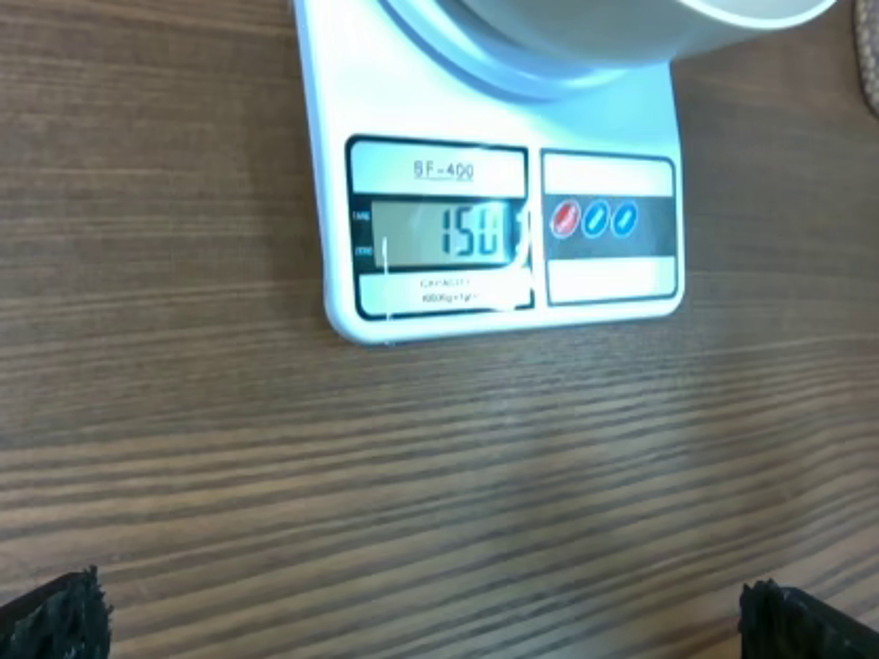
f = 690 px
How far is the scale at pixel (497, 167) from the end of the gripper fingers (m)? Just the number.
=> 0.169
